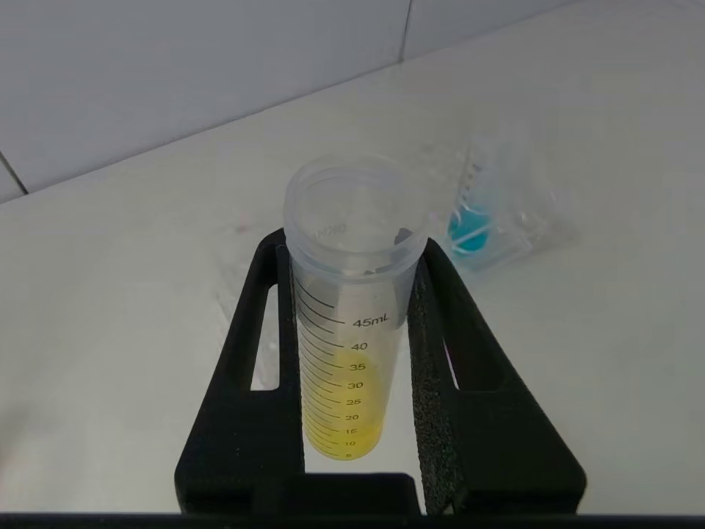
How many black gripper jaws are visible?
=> Two jaws
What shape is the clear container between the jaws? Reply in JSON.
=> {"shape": "cylindrical"}
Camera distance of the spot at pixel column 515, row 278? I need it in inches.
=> 15in
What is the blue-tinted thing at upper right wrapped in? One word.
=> Bag
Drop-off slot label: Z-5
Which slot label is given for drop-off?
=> The drop-off slot label is Z-5.
